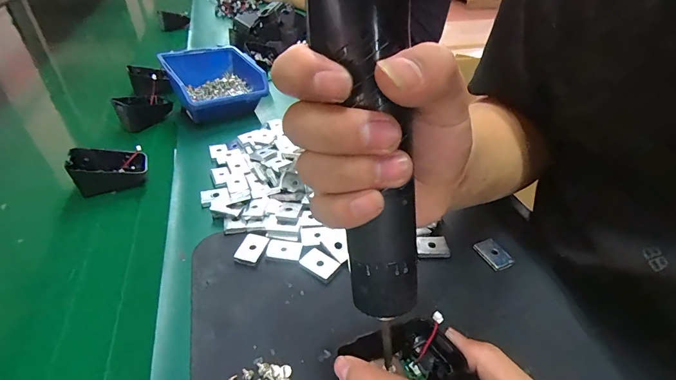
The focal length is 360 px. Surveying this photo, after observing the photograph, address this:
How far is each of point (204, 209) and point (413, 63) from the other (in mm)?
275

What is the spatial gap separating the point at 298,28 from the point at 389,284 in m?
0.669

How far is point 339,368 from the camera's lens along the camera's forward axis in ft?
0.606

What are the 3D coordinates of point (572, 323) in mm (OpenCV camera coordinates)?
(168, 96, 257)

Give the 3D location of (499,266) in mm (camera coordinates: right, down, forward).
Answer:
(133, 63, 295)

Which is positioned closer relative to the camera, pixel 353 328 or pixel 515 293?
pixel 353 328

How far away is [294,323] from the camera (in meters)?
0.253

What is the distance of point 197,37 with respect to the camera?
31.90 inches

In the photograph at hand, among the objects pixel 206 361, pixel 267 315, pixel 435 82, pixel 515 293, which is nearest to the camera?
pixel 435 82

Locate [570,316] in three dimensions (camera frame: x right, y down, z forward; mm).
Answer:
(169, 92, 260)

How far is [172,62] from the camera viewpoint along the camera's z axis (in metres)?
0.500

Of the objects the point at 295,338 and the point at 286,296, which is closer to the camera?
the point at 295,338

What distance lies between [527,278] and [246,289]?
0.726 feet

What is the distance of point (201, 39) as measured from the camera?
80.9 centimetres

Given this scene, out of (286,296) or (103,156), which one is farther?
(103,156)

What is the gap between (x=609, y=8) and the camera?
0.199 metres

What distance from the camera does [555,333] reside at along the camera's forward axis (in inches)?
10.24

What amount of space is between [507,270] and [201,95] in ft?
1.485

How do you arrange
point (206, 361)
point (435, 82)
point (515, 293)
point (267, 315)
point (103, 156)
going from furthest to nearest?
point (103, 156) → point (515, 293) → point (267, 315) → point (206, 361) → point (435, 82)

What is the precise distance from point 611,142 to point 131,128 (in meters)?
0.513

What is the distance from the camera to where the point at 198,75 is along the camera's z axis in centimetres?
52.3

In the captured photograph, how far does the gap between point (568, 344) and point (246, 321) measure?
0.228 m

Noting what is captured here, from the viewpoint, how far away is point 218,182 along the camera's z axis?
0.379 metres
